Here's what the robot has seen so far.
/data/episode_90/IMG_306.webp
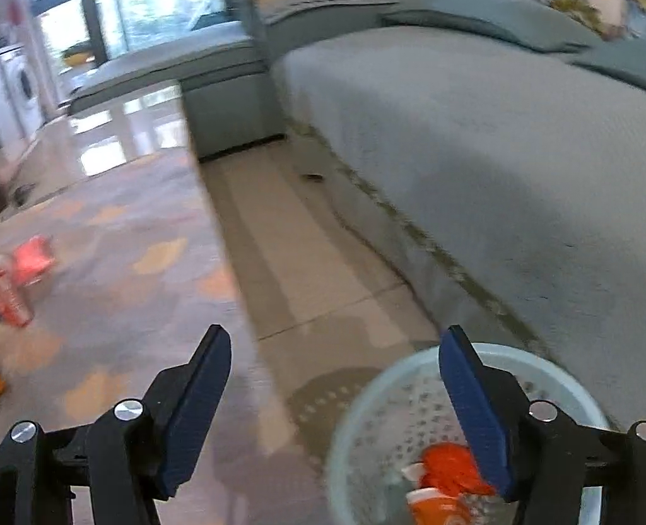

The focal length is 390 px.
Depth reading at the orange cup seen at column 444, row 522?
15.2 in
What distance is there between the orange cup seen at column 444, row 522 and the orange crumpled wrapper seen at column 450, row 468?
3.1 in
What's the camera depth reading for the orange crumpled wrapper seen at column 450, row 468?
17.3 in
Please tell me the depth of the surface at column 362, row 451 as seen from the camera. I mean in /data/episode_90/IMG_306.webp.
14.5 in
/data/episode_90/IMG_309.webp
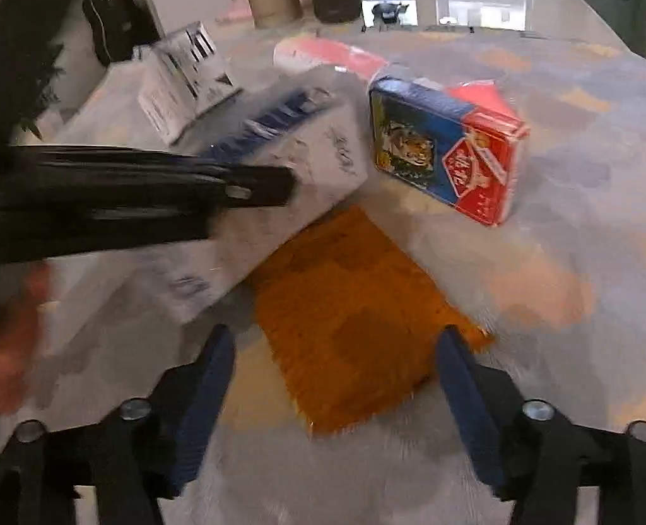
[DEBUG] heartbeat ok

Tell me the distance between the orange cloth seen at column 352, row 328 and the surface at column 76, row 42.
86.1 in
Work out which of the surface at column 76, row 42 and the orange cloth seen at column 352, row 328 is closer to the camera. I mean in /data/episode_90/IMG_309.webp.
The orange cloth seen at column 352, row 328
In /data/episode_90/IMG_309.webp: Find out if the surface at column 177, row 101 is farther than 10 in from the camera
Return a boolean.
False
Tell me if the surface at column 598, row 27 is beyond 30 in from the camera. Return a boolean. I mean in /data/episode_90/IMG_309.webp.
False
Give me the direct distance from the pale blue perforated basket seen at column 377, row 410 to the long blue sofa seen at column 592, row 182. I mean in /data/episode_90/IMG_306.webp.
12.5 in
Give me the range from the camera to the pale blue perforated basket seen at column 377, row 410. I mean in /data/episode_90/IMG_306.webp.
14.7 in
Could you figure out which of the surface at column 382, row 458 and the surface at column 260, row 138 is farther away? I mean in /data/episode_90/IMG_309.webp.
The surface at column 260, row 138
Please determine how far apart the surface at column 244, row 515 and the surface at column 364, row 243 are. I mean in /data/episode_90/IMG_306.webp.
31.6 in
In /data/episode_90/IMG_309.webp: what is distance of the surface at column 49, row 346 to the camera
8.0 in
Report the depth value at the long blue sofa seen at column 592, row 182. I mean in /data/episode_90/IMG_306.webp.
12.4 in
